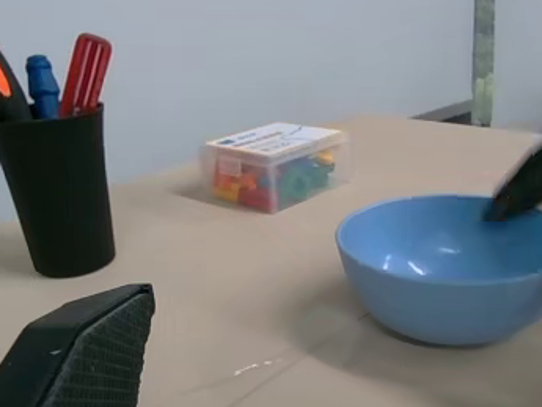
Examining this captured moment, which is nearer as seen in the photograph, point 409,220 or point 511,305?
point 511,305

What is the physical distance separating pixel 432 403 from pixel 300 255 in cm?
20.6

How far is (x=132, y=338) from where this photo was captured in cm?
9.2

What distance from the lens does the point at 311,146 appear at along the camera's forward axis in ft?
2.04

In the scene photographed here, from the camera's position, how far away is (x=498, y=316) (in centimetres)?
30.8

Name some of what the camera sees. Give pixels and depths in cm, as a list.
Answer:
- blue bowl (456,263): 39.8 cm

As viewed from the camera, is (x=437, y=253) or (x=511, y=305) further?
(x=437, y=253)

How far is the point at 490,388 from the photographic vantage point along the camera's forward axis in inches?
11.45

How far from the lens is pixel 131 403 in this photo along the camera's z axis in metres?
0.09

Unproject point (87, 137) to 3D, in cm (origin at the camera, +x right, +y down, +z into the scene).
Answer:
(-13.8, -4.9, 48.0)

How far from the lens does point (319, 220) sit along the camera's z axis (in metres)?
0.55

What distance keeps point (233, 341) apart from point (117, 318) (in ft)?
0.95

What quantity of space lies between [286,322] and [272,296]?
0.04 meters

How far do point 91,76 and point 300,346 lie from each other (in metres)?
0.25

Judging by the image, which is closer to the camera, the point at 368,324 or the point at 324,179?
the point at 368,324

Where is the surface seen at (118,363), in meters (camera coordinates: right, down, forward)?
(-0.021, 0.022, 0.085)

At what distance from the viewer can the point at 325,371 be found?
0.33 meters

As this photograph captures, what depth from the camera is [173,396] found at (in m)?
0.32
